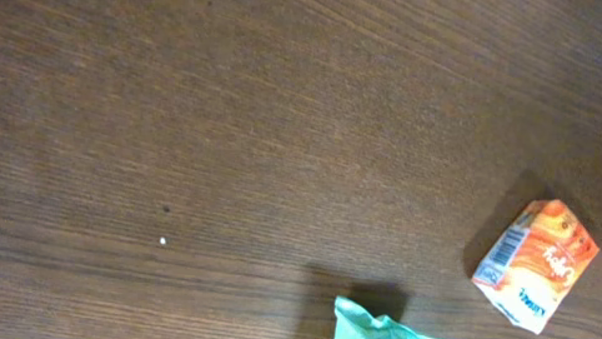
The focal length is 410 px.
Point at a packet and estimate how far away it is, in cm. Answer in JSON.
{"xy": [530, 270], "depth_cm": 25.6}
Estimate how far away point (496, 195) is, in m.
0.273
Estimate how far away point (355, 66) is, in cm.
23.1
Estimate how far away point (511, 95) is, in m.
0.266
